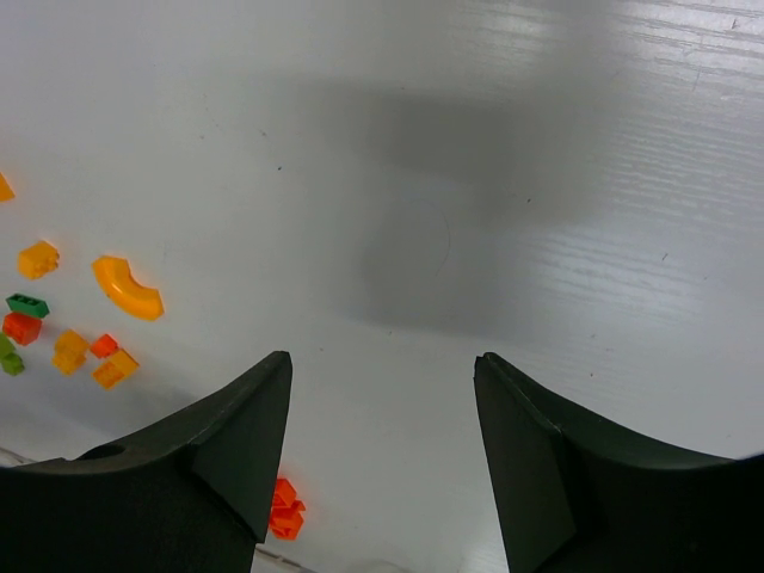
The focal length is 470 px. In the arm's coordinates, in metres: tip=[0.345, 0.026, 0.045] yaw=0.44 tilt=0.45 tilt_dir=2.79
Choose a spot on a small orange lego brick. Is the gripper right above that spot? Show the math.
Small orange lego brick: pixel (38, 259)
Where the gripper would land: (430, 271)
Gap right in the image ≈ -0.222 m
Gap up in the image ≈ -0.023 m (measured parallel to the ground, though from here the point appears above the landing spot)
Image right, in the arm's axes = (cos(yaw), sin(yaw)) = (cos(0.44), sin(0.44)) = (0.905, 0.426)
Image up, in the arm's axes = (-sin(yaw), cos(yaw)) = (-0.426, 0.905)
Move = gap right · image right + gap up · image up = -0.222 · (0.905, 0.426) + (-0.023) · (-0.426, 0.905) = (-0.191, -0.115) m
Target = tip + move = (0.345, 0.026) + (-0.191, -0.115) = (0.154, -0.089) m
Distance to move = √((-0.191)² + (-0.115)²) = 0.223 m
Lined up (within 0.02 m)? 0.223 ≥ 0.02, so no
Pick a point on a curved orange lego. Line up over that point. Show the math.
Curved orange lego: pixel (139, 301)
Where the gripper would land: (430, 271)
Gap right in the image ≈ -0.162 m
Gap up in the image ≈ -0.042 m
Image right, in the arm's axes = (cos(yaw), sin(yaw)) = (cos(0.44), sin(0.44)) = (0.905, 0.426)
Image up, in the arm's axes = (-sin(yaw), cos(yaw)) = (-0.426, 0.905)
Move = gap right · image right + gap up · image up = -0.162 · (0.905, 0.426) + (-0.042) · (-0.426, 0.905) = (-0.129, -0.107) m
Target = tip + move = (0.345, 0.026) + (-0.129, -0.107) = (0.216, -0.081) m
Distance to move = √((-0.129)² + (-0.107)²) = 0.168 m
Lined up already (within 0.02 m)? 0.168 ≥ 0.02, so no
